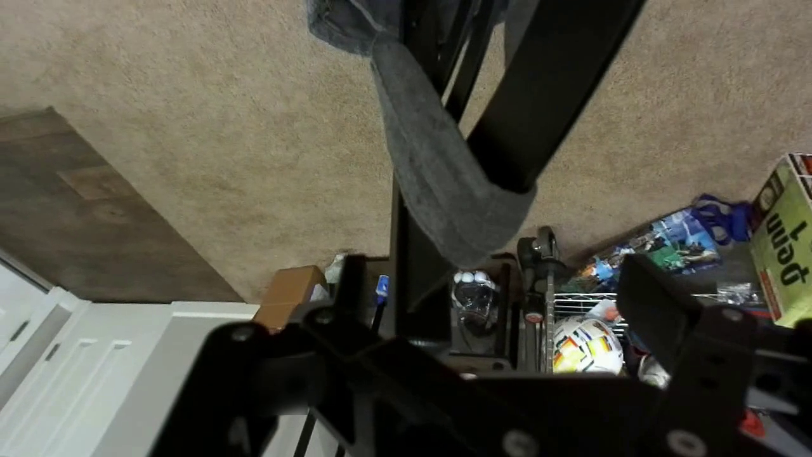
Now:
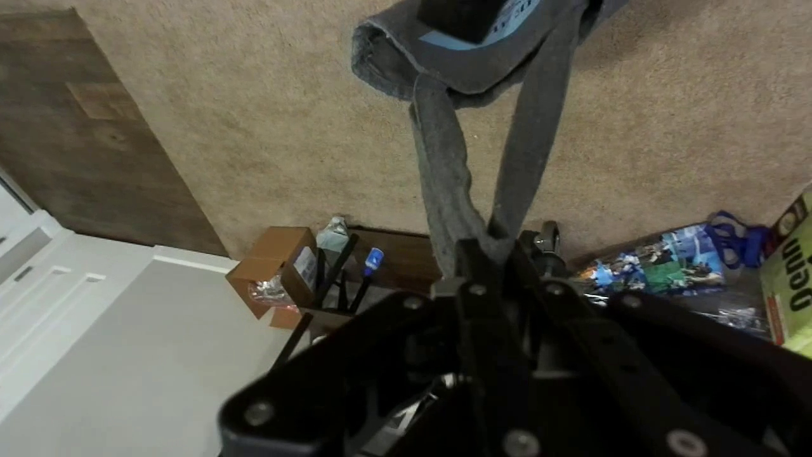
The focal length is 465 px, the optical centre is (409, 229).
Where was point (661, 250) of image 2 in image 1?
[653, 238]
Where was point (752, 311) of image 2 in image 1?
[748, 286]
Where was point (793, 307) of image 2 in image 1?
[784, 281]
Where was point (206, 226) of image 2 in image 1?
[217, 278]
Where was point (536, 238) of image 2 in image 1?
[534, 244]
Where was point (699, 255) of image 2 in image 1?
[690, 237]
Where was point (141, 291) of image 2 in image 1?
[167, 349]
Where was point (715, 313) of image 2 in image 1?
[714, 293]
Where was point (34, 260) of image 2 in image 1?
[60, 337]
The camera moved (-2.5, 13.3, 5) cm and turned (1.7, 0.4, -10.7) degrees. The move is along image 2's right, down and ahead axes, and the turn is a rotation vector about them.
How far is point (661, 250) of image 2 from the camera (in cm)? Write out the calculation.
Match in image 1: (653, 238)
Lens distortion: small
With the camera's turn undone = (653, 238) rotated by (-1.7, -0.4, 10.7) degrees = (642, 296)
Shift in y = 296 - 250 = 46 px
Pixels from centre = 296 - 229 = 67 px
Depth = (focal length × move down - pixels from centre × move ahead) / shift = (465 × 13.3 - 67 × 5) / 46 = (6184.5 - 335) / 46 = 5849.5 / 46 = 127.2 cm
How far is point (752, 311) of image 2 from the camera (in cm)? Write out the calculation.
Match in image 1: (748, 286)
Lens distortion: small
With the camera's turn undone = (748, 286) rotated by (-1.7, -0.4, 10.7) degrees = (727, 362)
Shift in y = 362 - 311 = 51 px
Pixels from centre = 362 - 229 = 133 px
Depth = (focal length × move down - pixels from centre × move ahead) / shift = (465 × 13.3 - 133 × 5) / 51 = (6184.5 - 665) / 51 = 5519.5 / 51 = 108.2 cm
